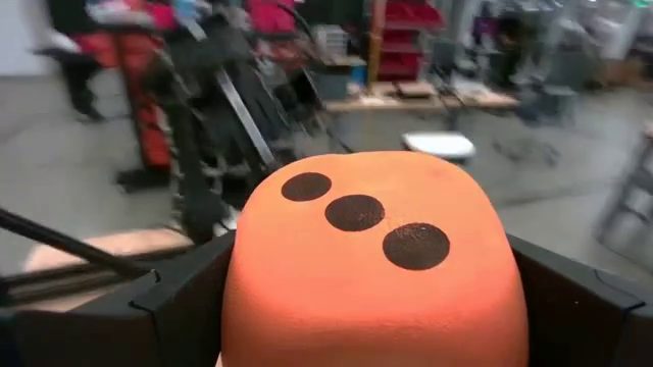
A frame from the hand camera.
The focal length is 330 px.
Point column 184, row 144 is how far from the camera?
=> I'd say 0.61 m.
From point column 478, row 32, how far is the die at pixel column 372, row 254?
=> Roughly 5.61 m in a straight line.
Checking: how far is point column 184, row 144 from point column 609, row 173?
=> About 4.17 m, straight-line.
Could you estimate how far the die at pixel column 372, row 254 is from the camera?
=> Somewhere near 0.08 m.
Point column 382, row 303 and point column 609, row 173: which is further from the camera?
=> Point column 609, row 173 is deeper.
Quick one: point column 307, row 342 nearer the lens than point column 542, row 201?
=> yes
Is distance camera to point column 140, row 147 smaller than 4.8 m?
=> yes
